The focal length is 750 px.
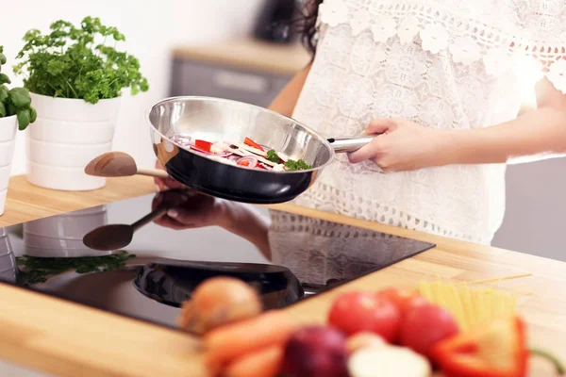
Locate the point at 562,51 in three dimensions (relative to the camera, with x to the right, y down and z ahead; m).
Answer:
(0.45, -0.22, 1.20)

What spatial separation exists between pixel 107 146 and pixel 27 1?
1.02 m

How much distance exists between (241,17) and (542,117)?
231cm

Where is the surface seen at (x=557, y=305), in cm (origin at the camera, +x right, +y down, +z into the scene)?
(33, 14, 89)

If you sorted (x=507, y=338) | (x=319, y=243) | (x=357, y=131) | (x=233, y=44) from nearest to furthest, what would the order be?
1. (x=507, y=338)
2. (x=319, y=243)
3. (x=357, y=131)
4. (x=233, y=44)

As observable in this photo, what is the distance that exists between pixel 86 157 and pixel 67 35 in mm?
200

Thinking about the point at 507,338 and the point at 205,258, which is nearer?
the point at 507,338

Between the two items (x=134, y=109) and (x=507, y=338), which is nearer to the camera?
(x=507, y=338)

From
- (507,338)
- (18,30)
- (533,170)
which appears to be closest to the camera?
(507,338)

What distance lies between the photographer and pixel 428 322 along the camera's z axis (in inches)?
24.3

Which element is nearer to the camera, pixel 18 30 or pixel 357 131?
pixel 357 131

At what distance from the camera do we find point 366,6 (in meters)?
1.36

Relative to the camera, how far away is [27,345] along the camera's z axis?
2.09 feet

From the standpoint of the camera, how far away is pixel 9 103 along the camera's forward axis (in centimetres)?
103

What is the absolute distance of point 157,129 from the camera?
1054mm

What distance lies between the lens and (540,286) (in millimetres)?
964

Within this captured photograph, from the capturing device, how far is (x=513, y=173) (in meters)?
2.56

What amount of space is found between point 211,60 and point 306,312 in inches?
88.3

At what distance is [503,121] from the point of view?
1358mm

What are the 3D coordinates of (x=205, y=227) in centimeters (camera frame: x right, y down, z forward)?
(-12, 6, 111)

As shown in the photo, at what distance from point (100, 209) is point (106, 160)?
0.08 metres

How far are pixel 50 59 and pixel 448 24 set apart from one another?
26.0 inches

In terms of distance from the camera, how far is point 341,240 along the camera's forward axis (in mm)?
1112
